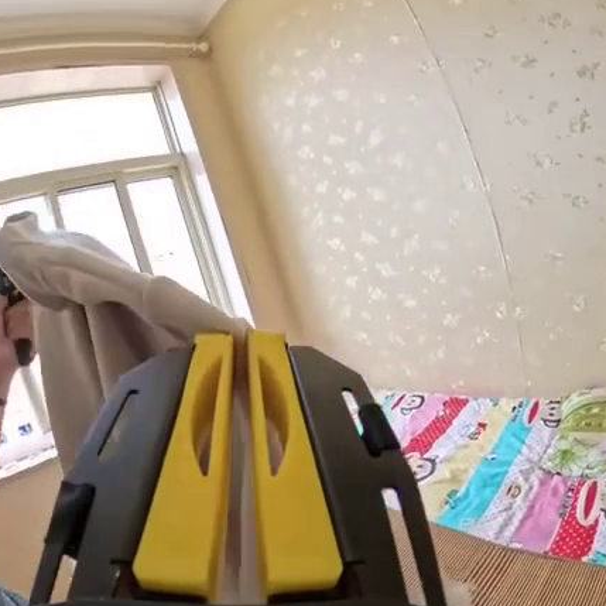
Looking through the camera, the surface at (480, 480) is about 1.12m away.
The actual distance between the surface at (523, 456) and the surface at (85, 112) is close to 2.74m.
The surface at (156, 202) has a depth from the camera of 2.17m.
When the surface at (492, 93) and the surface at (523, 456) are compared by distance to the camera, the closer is the surface at (523, 456).
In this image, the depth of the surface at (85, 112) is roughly 2.01m.
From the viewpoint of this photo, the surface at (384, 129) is 1.75m away.
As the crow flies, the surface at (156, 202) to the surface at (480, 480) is 2.10m.
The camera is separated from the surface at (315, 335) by 2.37m.
